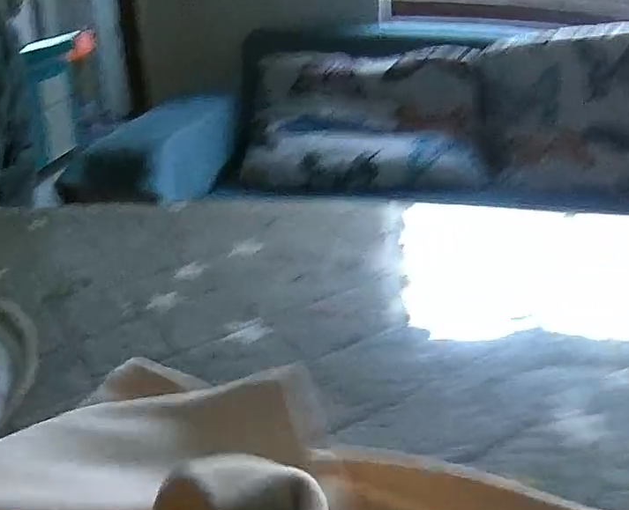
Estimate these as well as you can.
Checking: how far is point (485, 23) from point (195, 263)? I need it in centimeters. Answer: The distance is about 179.1 cm.
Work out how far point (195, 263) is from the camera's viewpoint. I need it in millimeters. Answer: It's roughly 486 mm from the lens.
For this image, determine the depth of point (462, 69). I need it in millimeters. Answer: Somewhere near 1717 mm.
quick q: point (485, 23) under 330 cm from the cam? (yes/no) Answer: Yes
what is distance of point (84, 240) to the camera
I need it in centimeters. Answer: I'd say 55.0 cm.
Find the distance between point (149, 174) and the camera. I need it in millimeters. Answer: The camera is 1325 mm from point (149, 174).
